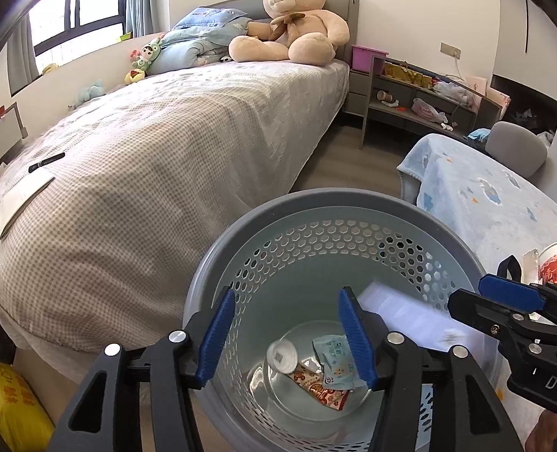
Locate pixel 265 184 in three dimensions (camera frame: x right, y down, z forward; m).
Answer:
(-0.037, -0.112, 0.621)

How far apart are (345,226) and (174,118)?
0.305m

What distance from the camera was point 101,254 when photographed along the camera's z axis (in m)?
0.220

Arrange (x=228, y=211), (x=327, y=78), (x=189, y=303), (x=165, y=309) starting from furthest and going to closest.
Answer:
(x=327, y=78) > (x=228, y=211) > (x=165, y=309) > (x=189, y=303)

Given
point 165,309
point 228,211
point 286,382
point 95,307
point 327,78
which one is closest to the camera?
point 95,307

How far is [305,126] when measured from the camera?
77.9cm

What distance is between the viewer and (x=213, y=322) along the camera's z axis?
0.085 m

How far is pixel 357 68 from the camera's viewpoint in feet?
3.980

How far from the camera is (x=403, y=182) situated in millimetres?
620

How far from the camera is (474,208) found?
0.855ft

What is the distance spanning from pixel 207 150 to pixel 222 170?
0.180ft

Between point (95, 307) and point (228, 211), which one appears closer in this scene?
point (95, 307)

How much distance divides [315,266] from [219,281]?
149 millimetres

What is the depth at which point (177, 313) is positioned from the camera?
1.201 feet

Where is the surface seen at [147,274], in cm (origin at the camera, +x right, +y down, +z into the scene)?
(-19.5, 7.0, 29.7)

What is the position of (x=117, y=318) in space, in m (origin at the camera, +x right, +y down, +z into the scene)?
(-0.226, 0.124, 0.243)

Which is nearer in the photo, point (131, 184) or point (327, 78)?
point (131, 184)

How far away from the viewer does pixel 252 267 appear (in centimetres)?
22.9

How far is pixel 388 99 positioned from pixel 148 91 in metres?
1.312

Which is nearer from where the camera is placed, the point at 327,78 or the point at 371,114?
the point at 327,78

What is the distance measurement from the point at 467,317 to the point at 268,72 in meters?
0.734

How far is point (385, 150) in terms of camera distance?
129.2cm

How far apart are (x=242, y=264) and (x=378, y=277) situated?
0.588 feet
